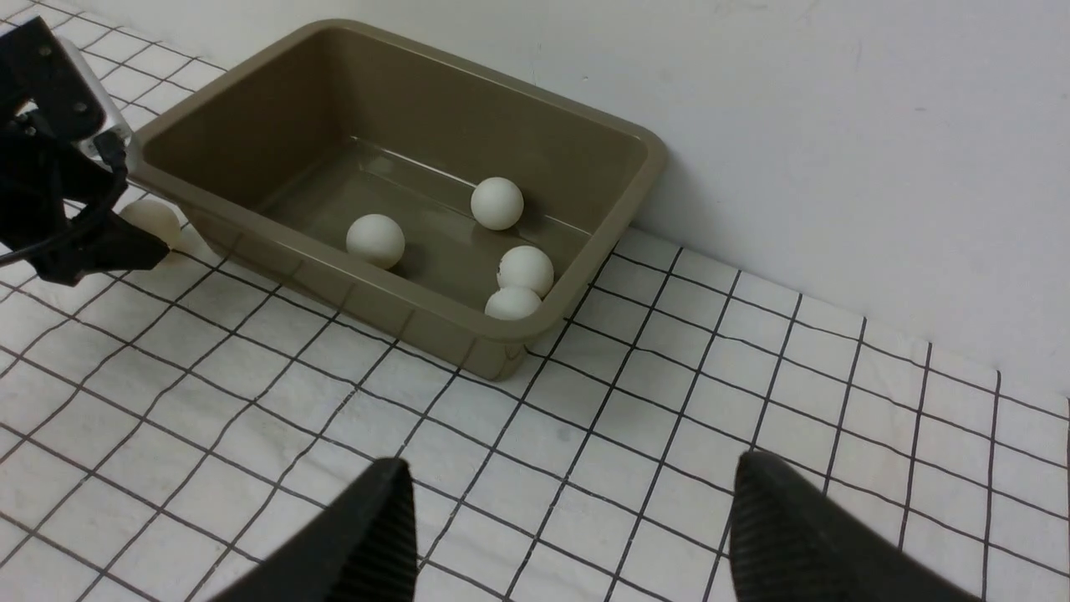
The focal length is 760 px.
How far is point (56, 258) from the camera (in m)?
0.42
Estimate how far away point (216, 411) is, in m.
0.46
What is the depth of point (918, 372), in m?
0.53
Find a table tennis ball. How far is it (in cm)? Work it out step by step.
Location: (496, 195)
Edges: (497, 177), (497, 230)
Span in pixels = 230 − 177 = 53 px
Real span ≈ 3.9 cm
Depth = focal length × real span / span in pixels = 760 × 3.9 / 53 = 55.9 cm
